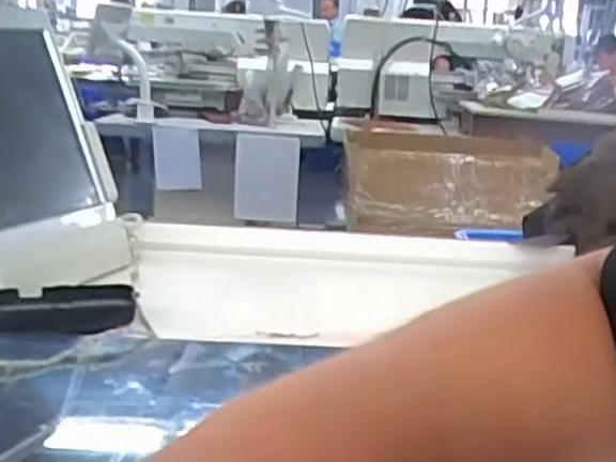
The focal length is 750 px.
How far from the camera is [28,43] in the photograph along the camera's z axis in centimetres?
70.0

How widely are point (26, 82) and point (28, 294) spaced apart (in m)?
0.194

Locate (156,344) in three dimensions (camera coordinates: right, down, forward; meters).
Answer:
(-0.105, 0.080, 0.546)

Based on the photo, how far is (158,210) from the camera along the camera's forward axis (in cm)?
264.0

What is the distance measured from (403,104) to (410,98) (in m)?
0.038

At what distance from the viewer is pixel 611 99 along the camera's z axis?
86.71 inches

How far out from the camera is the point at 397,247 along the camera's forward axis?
805 millimetres

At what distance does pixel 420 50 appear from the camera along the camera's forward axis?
9.041 ft

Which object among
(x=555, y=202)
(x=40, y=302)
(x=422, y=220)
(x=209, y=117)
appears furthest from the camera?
(x=209, y=117)

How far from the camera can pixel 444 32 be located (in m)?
2.717

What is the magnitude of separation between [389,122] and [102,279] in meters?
1.998

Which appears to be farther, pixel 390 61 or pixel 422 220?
pixel 390 61

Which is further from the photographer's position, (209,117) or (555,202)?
(209,117)

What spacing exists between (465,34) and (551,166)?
0.859 meters

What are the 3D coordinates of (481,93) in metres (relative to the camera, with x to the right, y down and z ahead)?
(0.610, -0.483, 2.590)

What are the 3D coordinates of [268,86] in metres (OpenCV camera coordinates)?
(-0.140, -0.531, 2.781)

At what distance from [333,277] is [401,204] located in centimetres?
137.2

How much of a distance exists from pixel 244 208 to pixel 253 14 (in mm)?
719

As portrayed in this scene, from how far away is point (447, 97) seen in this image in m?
2.577

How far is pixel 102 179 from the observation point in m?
0.753

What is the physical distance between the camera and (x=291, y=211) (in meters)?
2.786

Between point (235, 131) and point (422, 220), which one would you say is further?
point (235, 131)

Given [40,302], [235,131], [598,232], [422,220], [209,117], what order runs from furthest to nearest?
[209,117] → [235,131] → [422,220] → [598,232] → [40,302]
